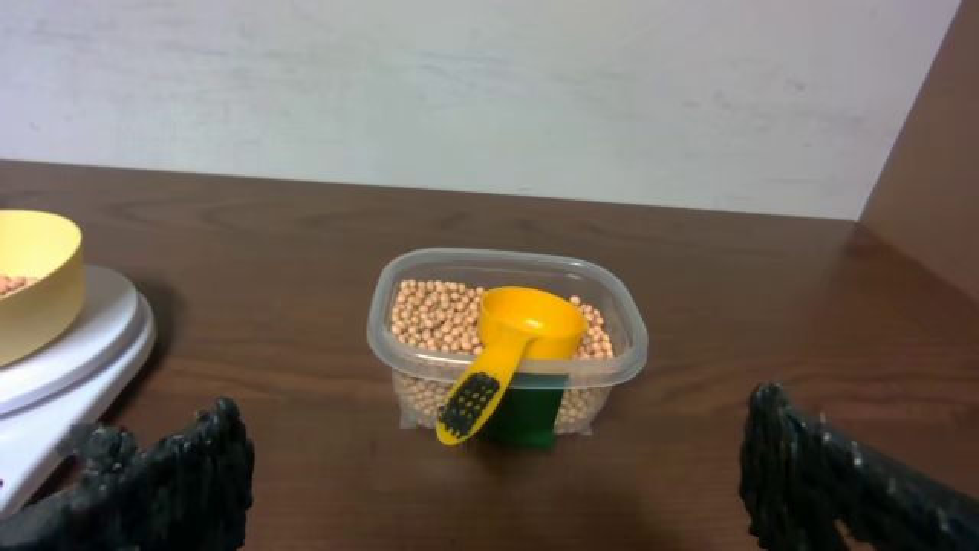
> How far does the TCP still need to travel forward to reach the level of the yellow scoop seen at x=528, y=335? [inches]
6
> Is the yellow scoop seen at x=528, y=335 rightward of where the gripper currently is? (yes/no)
yes
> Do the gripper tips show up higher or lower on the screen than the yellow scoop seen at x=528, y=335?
lower
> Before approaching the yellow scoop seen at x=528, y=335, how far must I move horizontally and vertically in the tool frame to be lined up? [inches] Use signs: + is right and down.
1, 3
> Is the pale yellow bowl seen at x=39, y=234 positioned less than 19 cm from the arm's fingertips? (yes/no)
no
